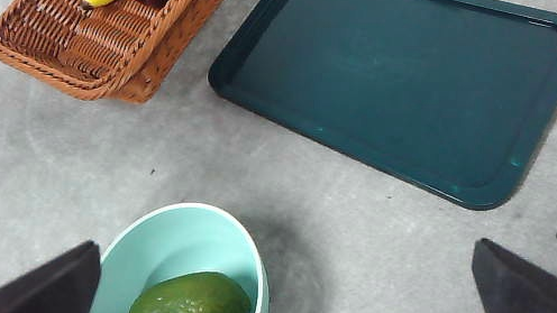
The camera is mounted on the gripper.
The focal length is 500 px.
[request] With the wrist camera held in place, toward which side should the pale teal bowl seen at (181,239) be moved to centre it horizontally in the image?
[reply] right
[request] If you use the dark teal tray seen at (432,84) as a reference, is the pale teal bowl seen at (181,239) on the left or the right in the photo?
[reply] left
[request] If someone slid the dark teal tray seen at (432,84) over to the pale teal bowl seen at (181,239), would it travel up or down in the frame?
[reply] down
